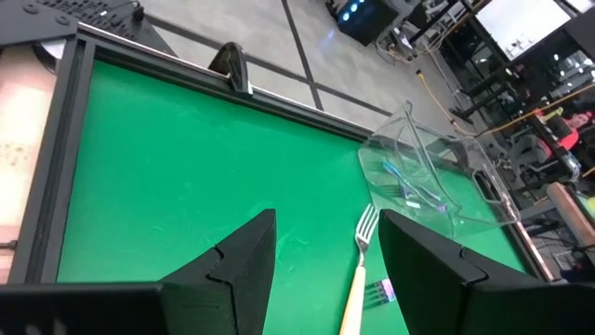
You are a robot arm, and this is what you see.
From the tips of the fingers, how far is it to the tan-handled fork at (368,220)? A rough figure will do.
Around 30cm to the tan-handled fork at (368,220).
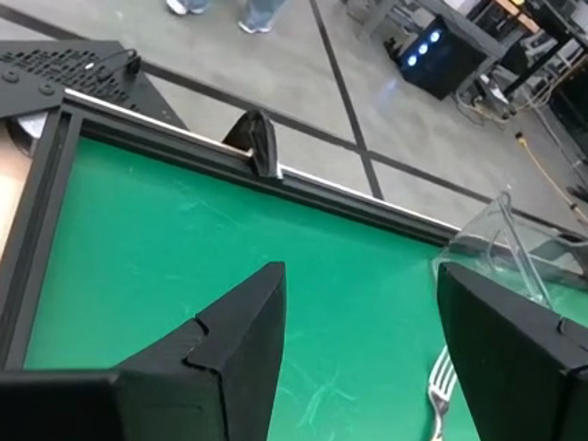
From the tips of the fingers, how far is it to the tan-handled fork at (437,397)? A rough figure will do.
Around 30cm to the tan-handled fork at (437,397).
